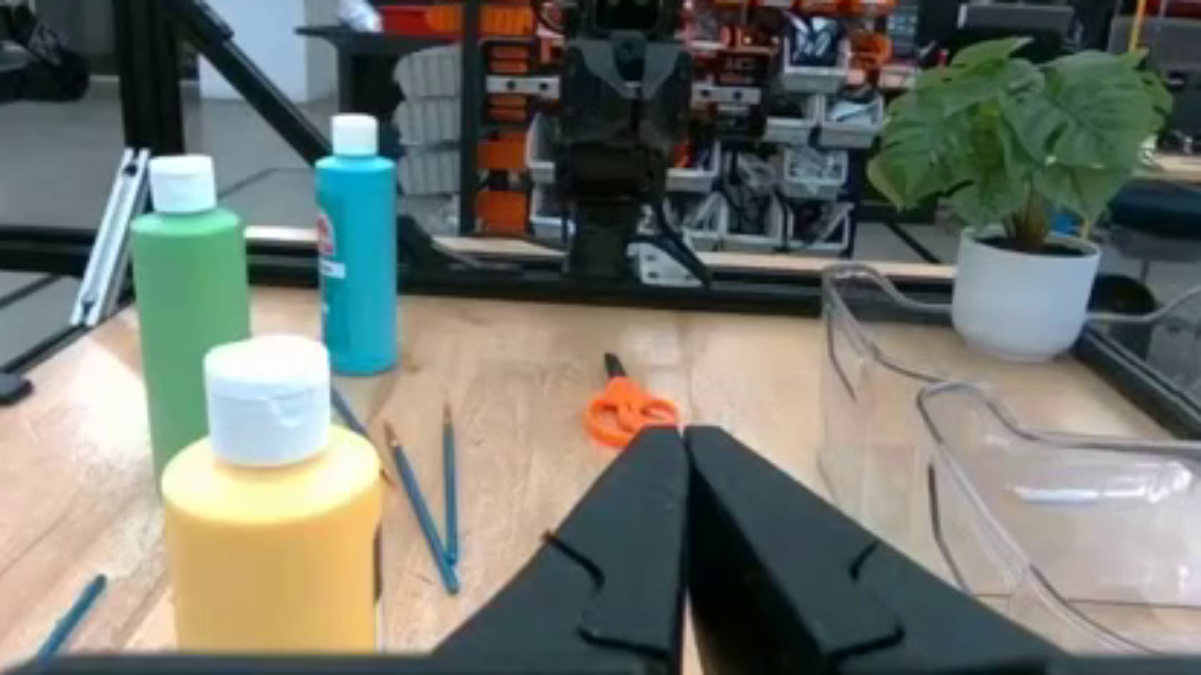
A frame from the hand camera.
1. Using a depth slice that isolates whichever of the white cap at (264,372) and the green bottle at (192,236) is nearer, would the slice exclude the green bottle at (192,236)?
yes
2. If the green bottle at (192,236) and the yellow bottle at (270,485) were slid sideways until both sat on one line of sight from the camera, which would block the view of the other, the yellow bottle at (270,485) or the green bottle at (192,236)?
the yellow bottle
